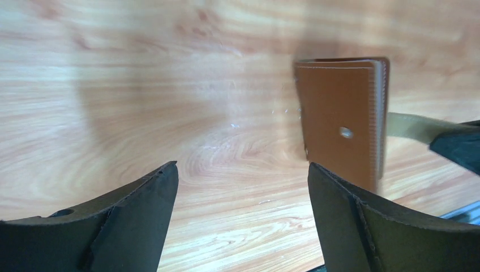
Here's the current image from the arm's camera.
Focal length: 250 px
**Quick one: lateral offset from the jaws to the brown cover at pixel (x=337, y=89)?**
Roughly 2.8 in to the right for the brown cover at pixel (x=337, y=89).

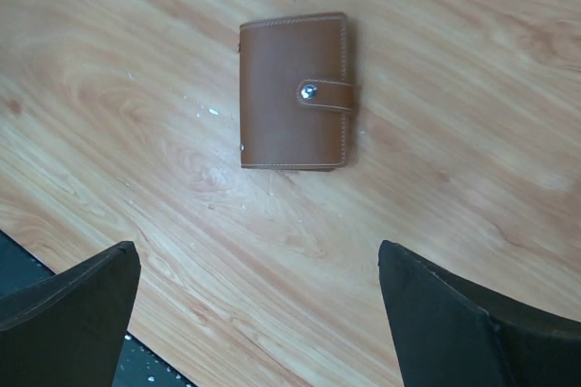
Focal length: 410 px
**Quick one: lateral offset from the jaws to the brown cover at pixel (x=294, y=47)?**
Roughly 1.2 in to the right for the brown cover at pixel (x=294, y=47).

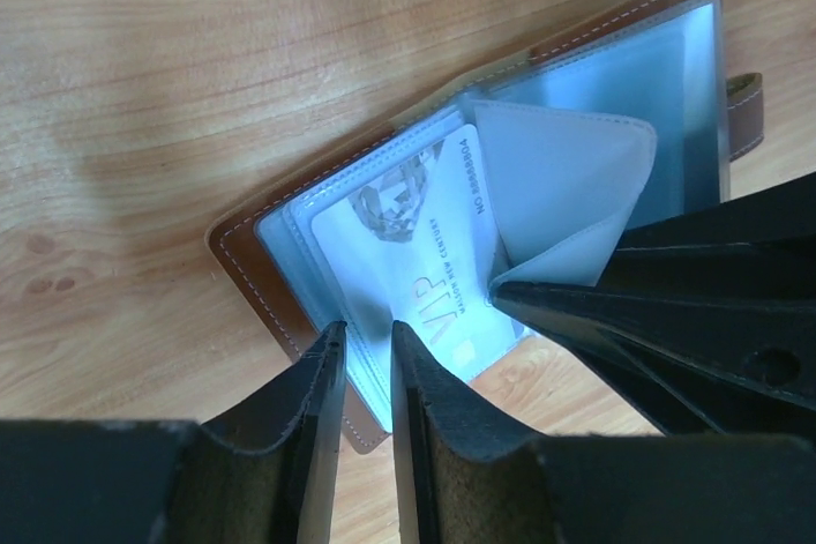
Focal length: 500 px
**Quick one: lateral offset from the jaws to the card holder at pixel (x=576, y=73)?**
Roughly 2.2 in to the right for the card holder at pixel (x=576, y=73).

